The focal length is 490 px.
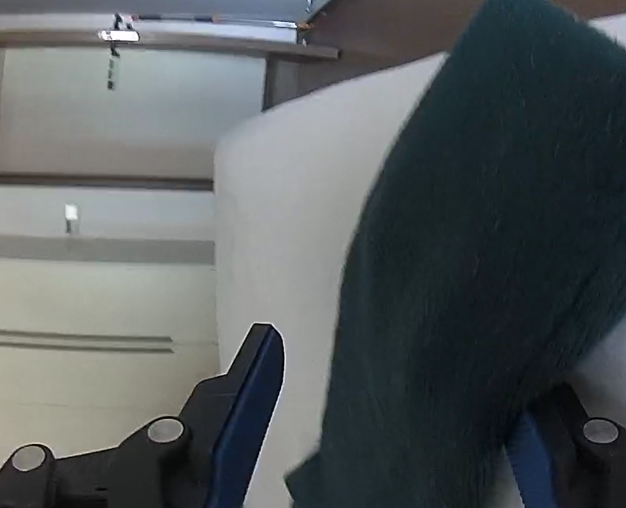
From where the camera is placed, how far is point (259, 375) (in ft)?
0.354

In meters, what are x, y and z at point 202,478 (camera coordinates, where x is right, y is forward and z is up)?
(-0.021, 0.079, -0.040)

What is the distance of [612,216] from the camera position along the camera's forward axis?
7.6 centimetres

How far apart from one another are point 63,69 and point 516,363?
233.6 cm

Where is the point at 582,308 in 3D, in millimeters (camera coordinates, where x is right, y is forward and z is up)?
(52, 84, -12)

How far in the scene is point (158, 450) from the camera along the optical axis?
8.2 cm

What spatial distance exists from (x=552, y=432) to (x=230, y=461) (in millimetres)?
63

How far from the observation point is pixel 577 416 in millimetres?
84

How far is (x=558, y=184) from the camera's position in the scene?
8.2 cm

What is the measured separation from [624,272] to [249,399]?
8.1cm

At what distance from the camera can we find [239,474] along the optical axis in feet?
0.294

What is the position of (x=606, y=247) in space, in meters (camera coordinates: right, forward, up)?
(0.054, 0.078, 0.000)

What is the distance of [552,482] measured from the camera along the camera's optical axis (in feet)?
0.236

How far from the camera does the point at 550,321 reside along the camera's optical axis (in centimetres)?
8.8

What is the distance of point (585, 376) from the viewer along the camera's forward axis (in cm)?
9.6
